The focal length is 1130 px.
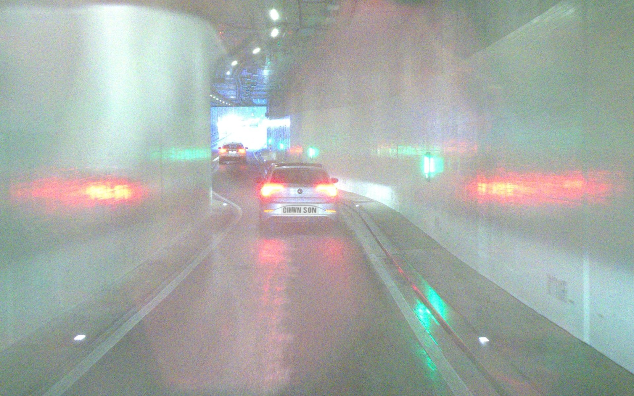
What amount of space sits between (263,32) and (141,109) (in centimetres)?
1555

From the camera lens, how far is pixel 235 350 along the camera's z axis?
9.78 meters

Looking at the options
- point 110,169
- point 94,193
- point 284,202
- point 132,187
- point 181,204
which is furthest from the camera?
point 284,202

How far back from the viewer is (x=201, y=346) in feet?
33.0

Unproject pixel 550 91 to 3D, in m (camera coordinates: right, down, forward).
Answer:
(2.37, -1.02, 11.38)

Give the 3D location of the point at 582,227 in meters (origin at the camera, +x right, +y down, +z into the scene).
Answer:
(2.37, 0.29, 10.03)

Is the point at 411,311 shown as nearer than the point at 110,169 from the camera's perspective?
Yes

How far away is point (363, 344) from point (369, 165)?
1089 inches

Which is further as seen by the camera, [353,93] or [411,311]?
[353,93]

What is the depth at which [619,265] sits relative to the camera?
869cm

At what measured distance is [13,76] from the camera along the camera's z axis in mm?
9391

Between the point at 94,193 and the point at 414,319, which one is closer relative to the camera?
the point at 414,319

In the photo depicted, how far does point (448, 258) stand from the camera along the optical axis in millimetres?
18079

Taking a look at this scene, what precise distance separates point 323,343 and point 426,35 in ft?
48.1

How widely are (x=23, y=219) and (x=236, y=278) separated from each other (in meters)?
6.41

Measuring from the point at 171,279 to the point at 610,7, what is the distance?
816 centimetres

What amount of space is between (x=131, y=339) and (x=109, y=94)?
421 cm

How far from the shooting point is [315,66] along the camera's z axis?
4825 centimetres

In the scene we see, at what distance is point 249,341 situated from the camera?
10.4 m

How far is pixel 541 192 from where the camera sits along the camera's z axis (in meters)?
11.9

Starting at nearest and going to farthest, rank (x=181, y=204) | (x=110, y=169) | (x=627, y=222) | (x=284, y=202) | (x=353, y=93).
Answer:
(x=627, y=222) < (x=110, y=169) < (x=181, y=204) < (x=284, y=202) < (x=353, y=93)

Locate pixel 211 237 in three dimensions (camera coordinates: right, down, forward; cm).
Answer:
(-201, 85, 2209)

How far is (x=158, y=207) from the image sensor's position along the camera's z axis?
17.7 m
